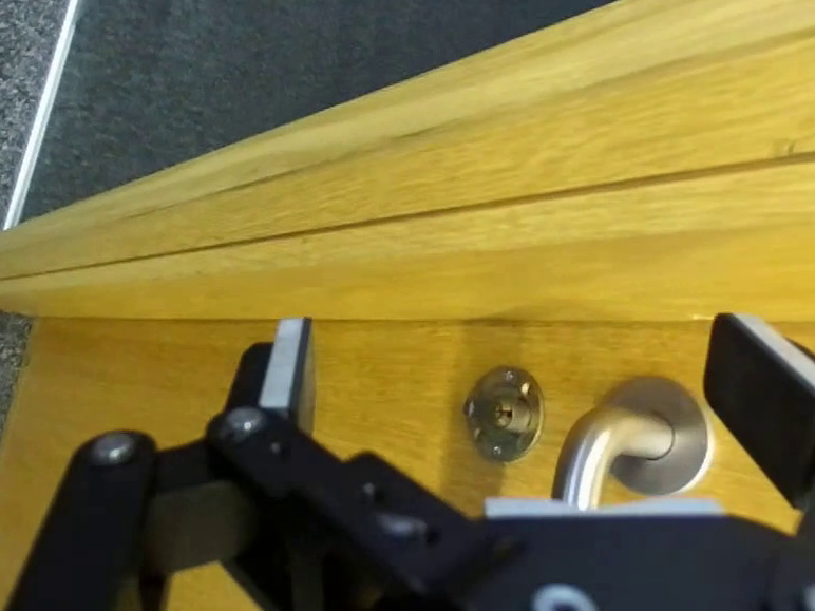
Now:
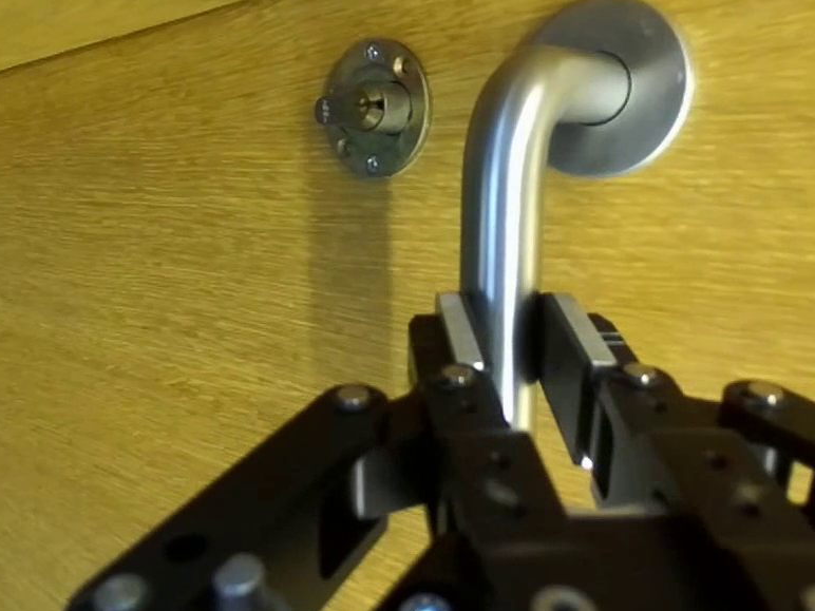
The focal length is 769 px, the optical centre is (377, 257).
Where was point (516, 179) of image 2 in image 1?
[585, 485]
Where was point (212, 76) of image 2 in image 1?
[393, 362]
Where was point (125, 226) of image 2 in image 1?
hidden
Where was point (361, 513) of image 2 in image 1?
on the gripper
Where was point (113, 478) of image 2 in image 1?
out of view
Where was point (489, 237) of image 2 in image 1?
hidden
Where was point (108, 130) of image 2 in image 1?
hidden
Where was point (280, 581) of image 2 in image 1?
on the gripper
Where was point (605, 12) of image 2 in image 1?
[661, 389]
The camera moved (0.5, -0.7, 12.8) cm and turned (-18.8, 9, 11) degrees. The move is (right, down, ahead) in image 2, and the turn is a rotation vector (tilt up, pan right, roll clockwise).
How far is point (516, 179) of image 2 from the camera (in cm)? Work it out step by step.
Match in image 1: (585, 485)
Lens distortion: small
Without the rotation = (585, 485) rotated by (18.8, -9, -11) degrees = (468, 195)
Disparity in x = 468 - 516 = -48 px
Pixels from centre = 468 - 377 = 91 px
Depth = (focal length * move right - pixels from centre * move ahead) / disparity = (769 * 0.5 - 91 * 12.8) / (-48) = (384.5 - 1164.8) / (-48) = -780.3 / (-48) = 16.3 cm
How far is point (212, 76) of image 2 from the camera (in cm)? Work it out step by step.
Match in image 1: (393, 362)
Lens distortion: small
Without the rotation = (393, 362) rotated by (18.8, -9, -11) degrees = (266, 115)
Disparity in x = 266 - 212 = 54 px
Pixels from centre = 266 - 377 = -111 px
Depth = (focal length * move right - pixels from centre * move ahead) / disparity = (769 * 0.5 - (-111) * 12.8) / 54 = (384.5 - (-1420.8)) / 54 = 1805.3 / 54 = 33.4 cm
